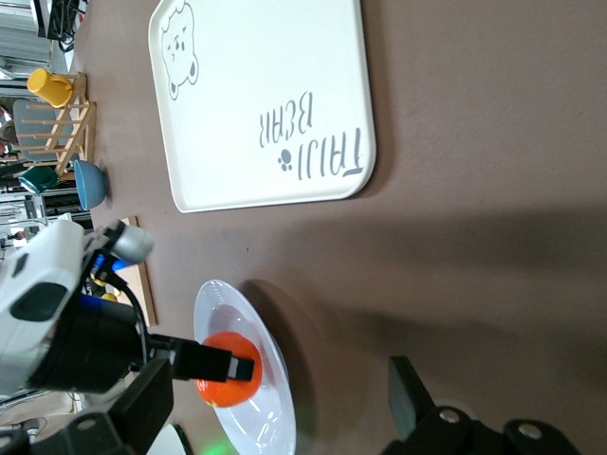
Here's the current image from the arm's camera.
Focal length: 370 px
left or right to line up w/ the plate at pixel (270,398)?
left
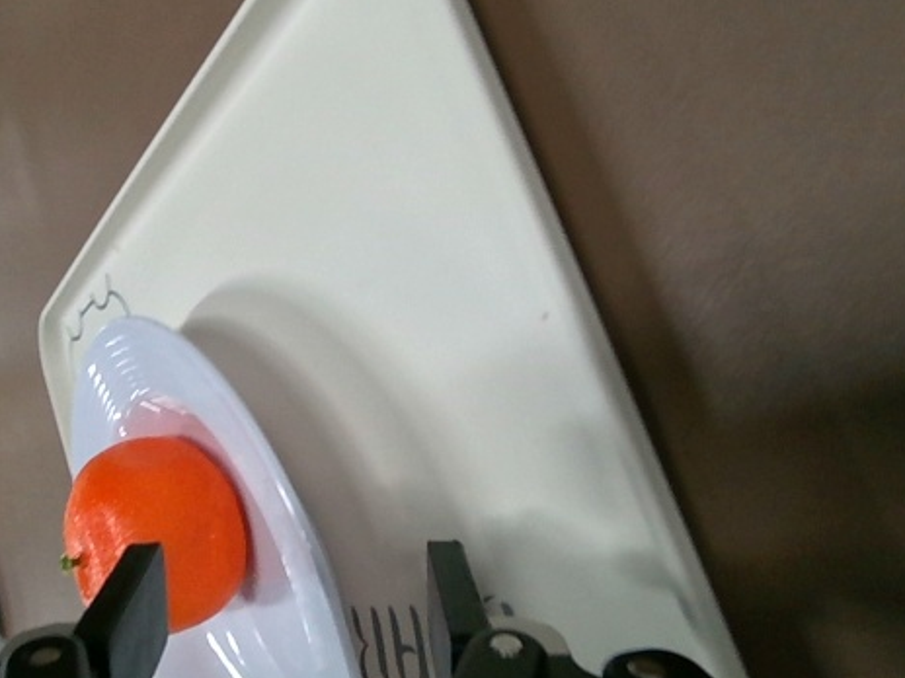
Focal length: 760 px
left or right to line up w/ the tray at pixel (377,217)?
right
